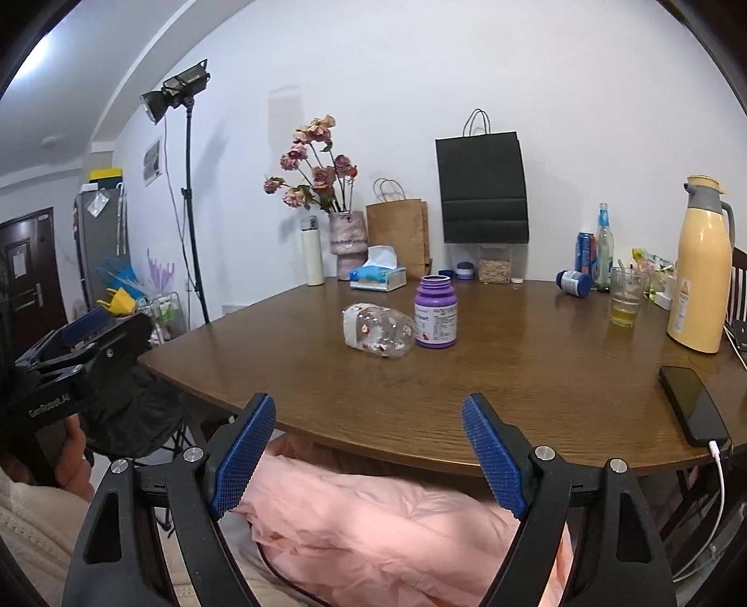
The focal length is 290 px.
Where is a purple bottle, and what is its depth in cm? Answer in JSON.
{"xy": [435, 311], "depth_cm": 38.6}
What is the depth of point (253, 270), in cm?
130.7
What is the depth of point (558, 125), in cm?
60.6
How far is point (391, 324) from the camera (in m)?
0.384
